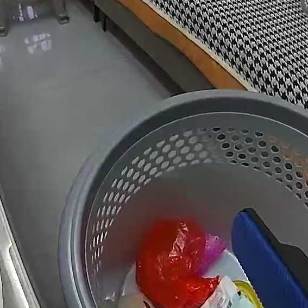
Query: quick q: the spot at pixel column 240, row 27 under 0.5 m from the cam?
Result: no
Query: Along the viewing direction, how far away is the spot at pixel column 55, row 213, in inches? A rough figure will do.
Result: 38
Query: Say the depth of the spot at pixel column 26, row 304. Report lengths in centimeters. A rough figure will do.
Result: 16
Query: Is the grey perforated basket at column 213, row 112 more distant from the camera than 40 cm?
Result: no
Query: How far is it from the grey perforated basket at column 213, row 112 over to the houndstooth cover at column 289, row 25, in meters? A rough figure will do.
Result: 0.71
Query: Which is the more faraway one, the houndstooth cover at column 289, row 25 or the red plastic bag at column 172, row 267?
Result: houndstooth cover
